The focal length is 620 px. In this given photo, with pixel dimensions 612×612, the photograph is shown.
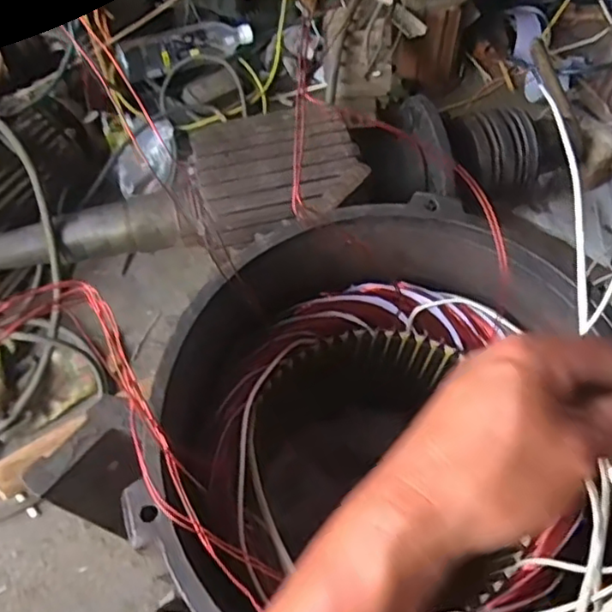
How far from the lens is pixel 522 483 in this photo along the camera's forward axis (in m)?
0.230

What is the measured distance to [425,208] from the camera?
1.622 feet

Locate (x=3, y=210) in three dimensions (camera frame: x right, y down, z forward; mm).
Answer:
(-452, -143, 924)

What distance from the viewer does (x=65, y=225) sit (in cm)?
87.5

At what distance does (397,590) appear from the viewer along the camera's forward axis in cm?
21.7

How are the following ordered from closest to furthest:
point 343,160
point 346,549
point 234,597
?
point 346,549 → point 234,597 → point 343,160

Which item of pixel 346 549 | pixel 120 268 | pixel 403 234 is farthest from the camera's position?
pixel 120 268

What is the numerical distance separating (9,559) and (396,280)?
0.627m

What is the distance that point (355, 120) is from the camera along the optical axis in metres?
1.034

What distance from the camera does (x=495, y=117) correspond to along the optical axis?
0.915m

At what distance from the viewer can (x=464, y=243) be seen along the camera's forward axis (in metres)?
0.514

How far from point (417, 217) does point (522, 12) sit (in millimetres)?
981

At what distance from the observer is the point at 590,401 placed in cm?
26.1

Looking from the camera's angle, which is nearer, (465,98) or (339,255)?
(339,255)

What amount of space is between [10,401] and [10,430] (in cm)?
4.0

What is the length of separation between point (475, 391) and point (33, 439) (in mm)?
779

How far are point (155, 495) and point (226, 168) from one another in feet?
1.725

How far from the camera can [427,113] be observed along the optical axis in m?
0.870

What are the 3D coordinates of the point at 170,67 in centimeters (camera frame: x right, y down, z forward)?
(-23.5, -41.3, 106.9)

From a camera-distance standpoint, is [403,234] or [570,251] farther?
[570,251]

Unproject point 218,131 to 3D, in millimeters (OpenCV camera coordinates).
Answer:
(-120, -239, 848)

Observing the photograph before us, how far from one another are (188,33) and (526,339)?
998 millimetres

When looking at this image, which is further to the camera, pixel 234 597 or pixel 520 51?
pixel 520 51
